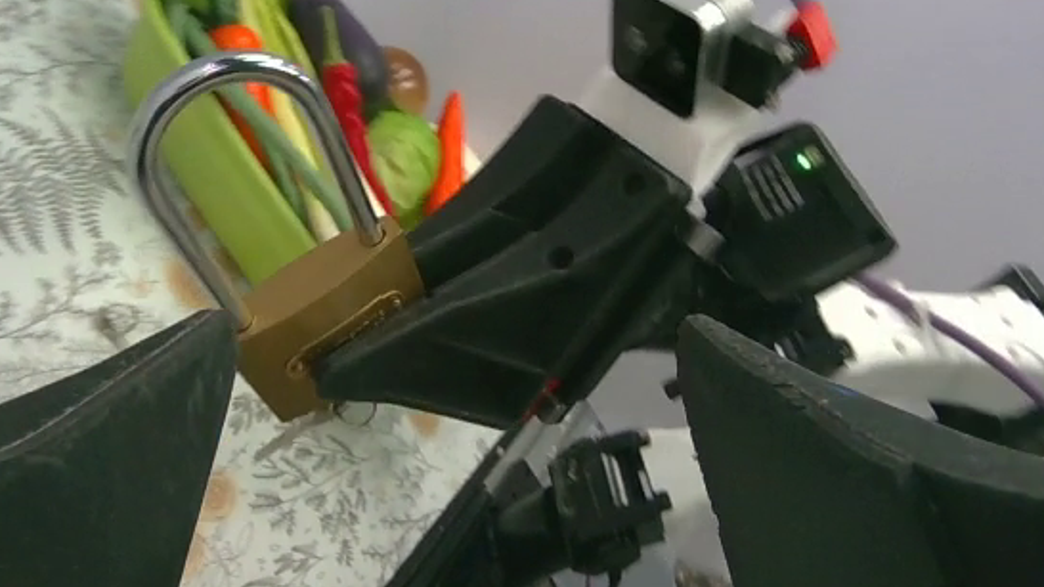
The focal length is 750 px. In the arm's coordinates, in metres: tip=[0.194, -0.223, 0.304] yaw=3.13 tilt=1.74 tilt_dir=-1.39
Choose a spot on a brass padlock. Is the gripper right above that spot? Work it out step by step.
Brass padlock: at (347, 283)
Going straight down, the gripper lands: below the picture
Gap right in the picture ≈ -0.001 m
Gap up in the picture ≈ 0.046 m
Picture right, in the arm's axes = (cos(yaw), sin(yaw)) = (cos(3.13), sin(3.13)) = (-1.000, 0.012)
Picture up, in the arm's axes = (-sin(yaw), cos(yaw)) = (-0.012, -1.000)
Move = gap right * picture right + gap up * picture up = -0.001 * (-1.000, 0.012) + 0.046 * (-0.012, -1.000) = (0.000, -0.046) m
Goal = tip + move = (0.194, -0.223) + (0.000, -0.046) = (0.194, -0.269) m
Length of the move = sqrt(0.000^2 + (-0.046)^2) = 0.046 m
Lined up (within 0.02 m)? 0.046 >= 0.02, so no
